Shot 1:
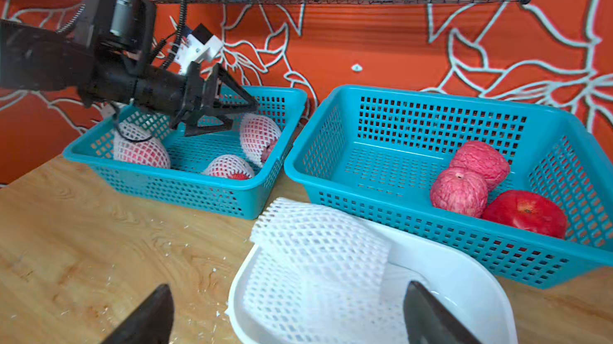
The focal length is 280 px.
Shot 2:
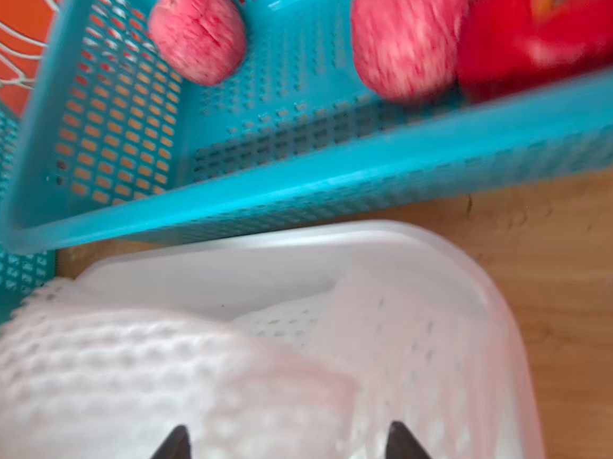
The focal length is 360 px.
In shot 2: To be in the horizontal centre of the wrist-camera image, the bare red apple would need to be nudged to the right.
